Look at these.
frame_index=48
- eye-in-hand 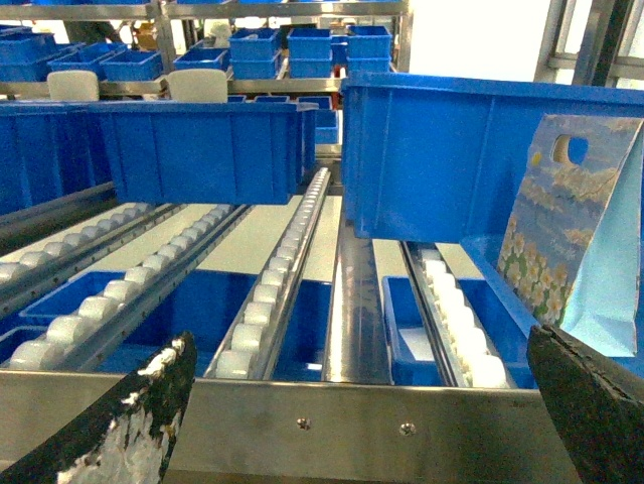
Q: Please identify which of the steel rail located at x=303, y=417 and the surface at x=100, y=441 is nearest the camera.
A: Between the surface at x=100, y=441 and the steel rail located at x=303, y=417, the nearer to the camera turns out to be the surface at x=100, y=441.
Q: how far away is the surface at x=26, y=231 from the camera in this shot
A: Looking through the camera, the surface at x=26, y=231 is about 573 mm away.
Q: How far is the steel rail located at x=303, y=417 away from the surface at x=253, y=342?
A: The segment joining the steel rail located at x=303, y=417 and the surface at x=253, y=342 has a length of 104 mm.
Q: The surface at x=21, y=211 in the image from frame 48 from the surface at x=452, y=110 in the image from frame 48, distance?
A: The direct distance between the surface at x=21, y=211 in the image from frame 48 and the surface at x=452, y=110 in the image from frame 48 works out to 601 mm.
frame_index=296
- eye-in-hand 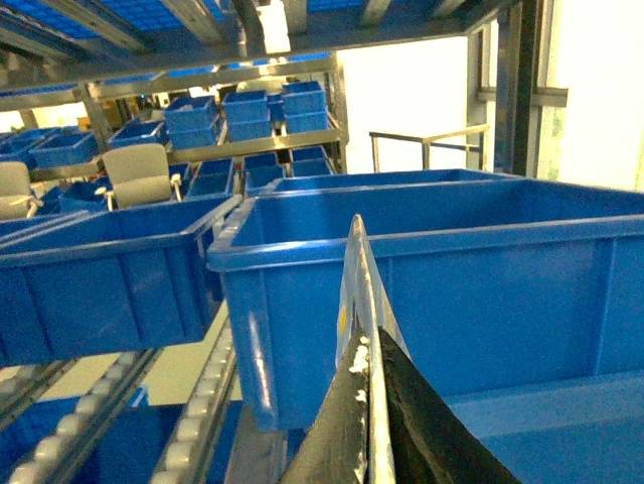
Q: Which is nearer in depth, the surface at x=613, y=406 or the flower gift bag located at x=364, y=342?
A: When the surface at x=613, y=406 and the flower gift bag located at x=364, y=342 are compared by distance to the camera, the closer is the flower gift bag located at x=364, y=342.
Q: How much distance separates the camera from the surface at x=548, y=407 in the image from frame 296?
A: The surface at x=548, y=407 in the image from frame 296 has a depth from the camera of 357 mm.
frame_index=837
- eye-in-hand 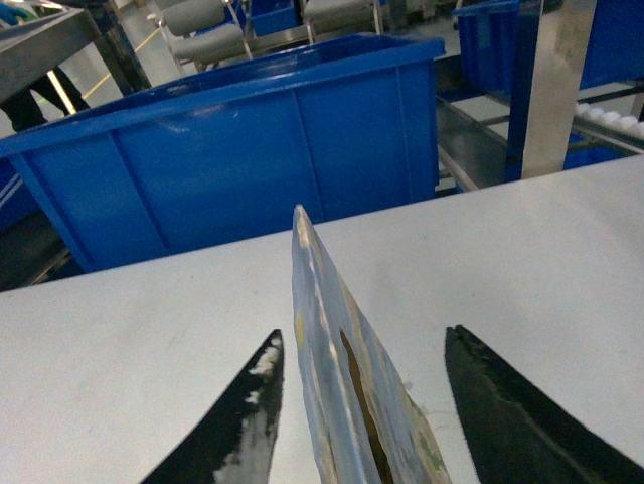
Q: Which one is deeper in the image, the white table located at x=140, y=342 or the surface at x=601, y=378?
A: Between the surface at x=601, y=378 and the white table located at x=140, y=342, the greater distance from the camera belongs to the white table located at x=140, y=342.
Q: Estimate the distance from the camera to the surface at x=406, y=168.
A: The camera is separated from the surface at x=406, y=168 by 431 mm.
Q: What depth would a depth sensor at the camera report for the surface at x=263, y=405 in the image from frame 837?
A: Relative to the camera, the surface at x=263, y=405 in the image from frame 837 sits at a depth of 76 mm.
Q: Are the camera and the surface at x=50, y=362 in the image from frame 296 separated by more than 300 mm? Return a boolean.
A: True
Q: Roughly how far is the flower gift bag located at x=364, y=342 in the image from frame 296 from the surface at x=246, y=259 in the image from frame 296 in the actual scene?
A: From the flower gift bag located at x=364, y=342 in the image from frame 296 to the surface at x=246, y=259 in the image from frame 296 it is 226 mm.
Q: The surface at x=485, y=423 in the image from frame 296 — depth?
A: Looking through the camera, the surface at x=485, y=423 in the image from frame 296 is about 355 mm away.
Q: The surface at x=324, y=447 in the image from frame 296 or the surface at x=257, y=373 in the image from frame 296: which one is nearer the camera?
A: Out of the surface at x=324, y=447 in the image from frame 296 and the surface at x=257, y=373 in the image from frame 296, closest to the camera is the surface at x=324, y=447 in the image from frame 296.
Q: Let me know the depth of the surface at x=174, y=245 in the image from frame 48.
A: Seen from the camera, the surface at x=174, y=245 in the image from frame 48 lies at a depth of 500 mm.
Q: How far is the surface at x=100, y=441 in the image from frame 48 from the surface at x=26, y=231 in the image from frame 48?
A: A straight line from the surface at x=100, y=441 in the image from frame 48 to the surface at x=26, y=231 in the image from frame 48 would be 644 mm long.
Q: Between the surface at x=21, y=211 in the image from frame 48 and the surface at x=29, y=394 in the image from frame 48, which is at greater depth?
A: Looking at the surface at x=21, y=211 in the image from frame 48 and the surface at x=29, y=394 in the image from frame 48, the one further back is the surface at x=21, y=211 in the image from frame 48.
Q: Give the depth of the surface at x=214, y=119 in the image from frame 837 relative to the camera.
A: The camera depth at the surface at x=214, y=119 in the image from frame 837 is 399 mm.
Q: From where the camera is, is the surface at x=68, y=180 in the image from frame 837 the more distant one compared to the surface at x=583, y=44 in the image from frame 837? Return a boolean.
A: True
